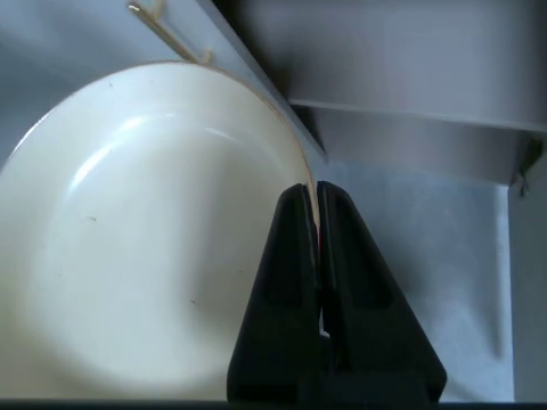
(1) Estimate how far from the lens the shallow dish seen at column 128, row 228 is. Answer in mm.
Solution: ~175 mm
(2) From this vantage point, how far off is the spot at column 153, row 244? Answer in mm.
Solution: ~173 mm
(3) Tell me: the spot at column 515, row 255 or the spot at column 486, row 93, which is nearer the camera?
Solution: the spot at column 486, row 93
(4) Ranking the spot at column 87, row 317 and the spot at column 486, row 248 by distance from the camera, which comes out farther?
Solution: the spot at column 486, row 248
(5) What distance is the spot at column 17, row 242 from the camera at? Answer in mm.
Solution: ~168 mm
(6) Range to the spot at column 47, row 255? Answer in mm.
Solution: ~173 mm
(7) What is the distance between the shallow dish seen at column 128, row 228 and the spot at column 47, row 255, measured point to point? Answer in mm.
Solution: ~39 mm
(8) I'd like to know the distance between the spot at column 17, row 242 and the spot at column 515, row 255. Answer in mm.
Solution: ~709 mm
